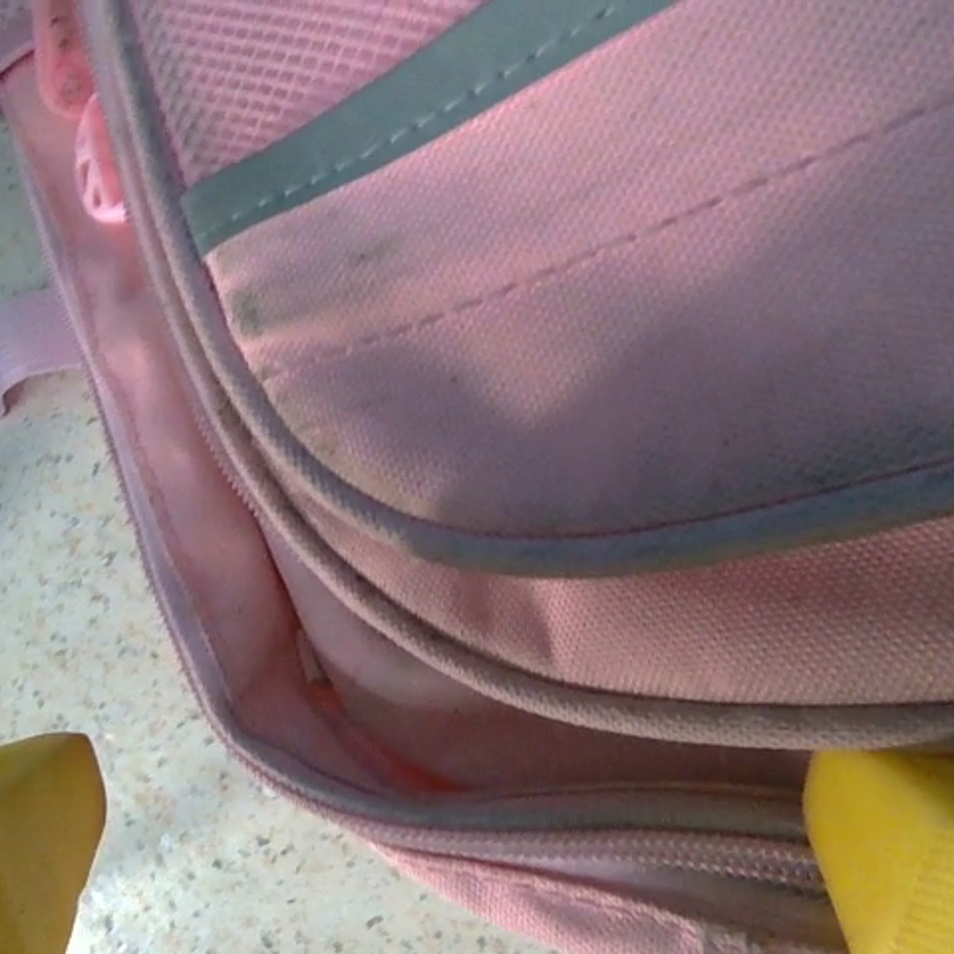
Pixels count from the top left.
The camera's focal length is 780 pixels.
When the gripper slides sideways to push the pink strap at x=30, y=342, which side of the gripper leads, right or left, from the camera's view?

left

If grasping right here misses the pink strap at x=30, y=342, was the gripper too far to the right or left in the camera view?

right

